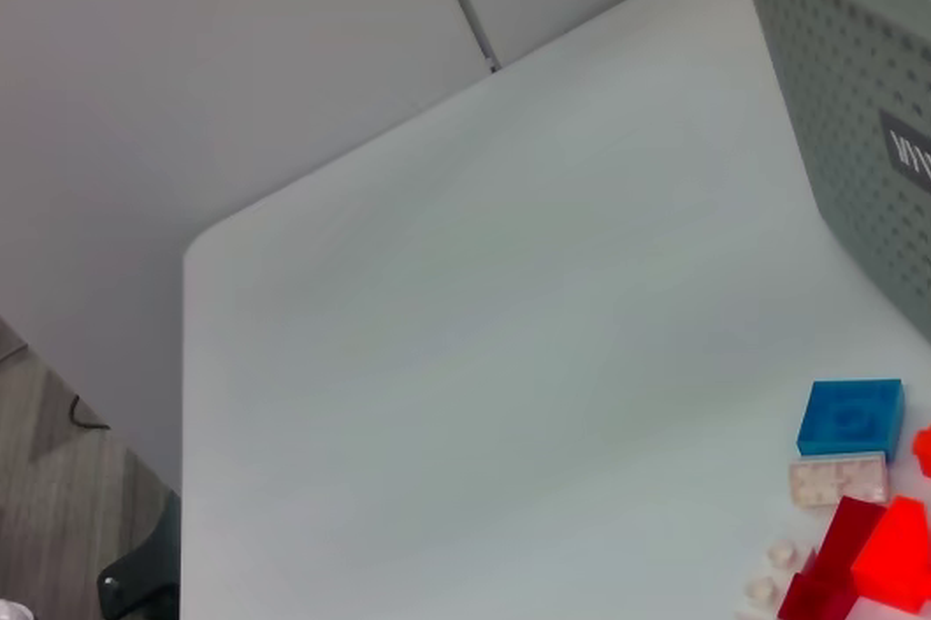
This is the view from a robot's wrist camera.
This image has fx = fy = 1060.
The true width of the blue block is 0.03 metres.
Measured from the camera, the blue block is 0.38 metres away.
